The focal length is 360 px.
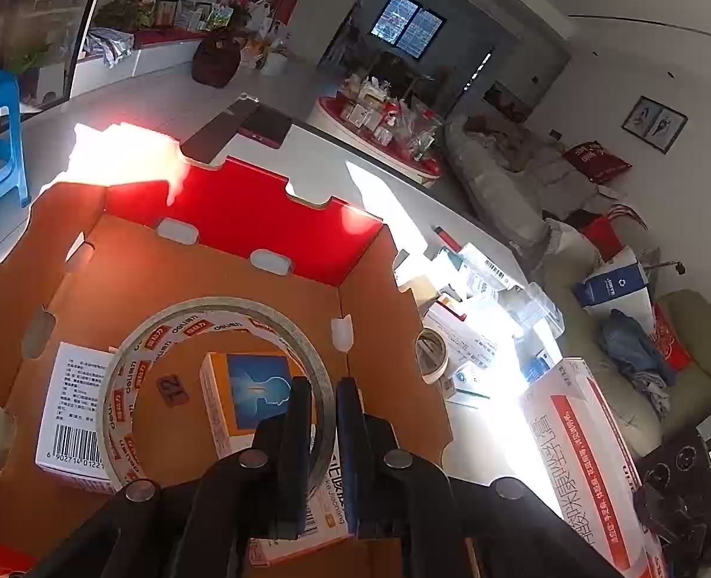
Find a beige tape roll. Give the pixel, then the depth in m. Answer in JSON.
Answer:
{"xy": [432, 356], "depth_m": 0.323}

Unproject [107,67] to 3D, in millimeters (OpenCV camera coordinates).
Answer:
(-1108, -1043, 1144)

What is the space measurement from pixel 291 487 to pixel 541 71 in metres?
5.770

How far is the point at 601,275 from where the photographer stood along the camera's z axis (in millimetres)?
1311

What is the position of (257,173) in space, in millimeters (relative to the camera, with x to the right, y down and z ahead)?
(-76, -91, 267)

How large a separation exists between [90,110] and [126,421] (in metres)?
1.835

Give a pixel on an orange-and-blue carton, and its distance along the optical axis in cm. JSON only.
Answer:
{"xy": [246, 388], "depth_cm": 20.3}

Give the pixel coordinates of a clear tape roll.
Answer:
[160,335]

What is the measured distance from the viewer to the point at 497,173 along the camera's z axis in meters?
2.645

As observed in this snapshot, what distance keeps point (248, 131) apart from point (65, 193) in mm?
398

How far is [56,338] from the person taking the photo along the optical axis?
6.73 inches

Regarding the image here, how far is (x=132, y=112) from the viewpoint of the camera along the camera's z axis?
1393 mm

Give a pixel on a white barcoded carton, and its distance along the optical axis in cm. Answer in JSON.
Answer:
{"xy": [74, 418], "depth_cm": 11.7}

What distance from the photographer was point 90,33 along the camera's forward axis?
973 mm

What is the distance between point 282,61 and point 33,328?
3.760 meters

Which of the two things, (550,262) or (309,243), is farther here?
(550,262)

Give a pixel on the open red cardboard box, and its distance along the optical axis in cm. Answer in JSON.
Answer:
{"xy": [255, 207], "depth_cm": 28.8}

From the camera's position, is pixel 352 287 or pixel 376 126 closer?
pixel 352 287

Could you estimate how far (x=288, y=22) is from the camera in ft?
10.633

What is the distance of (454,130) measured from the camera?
11.772 feet

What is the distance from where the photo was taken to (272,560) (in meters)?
0.144

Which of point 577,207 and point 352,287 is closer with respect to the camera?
point 352,287
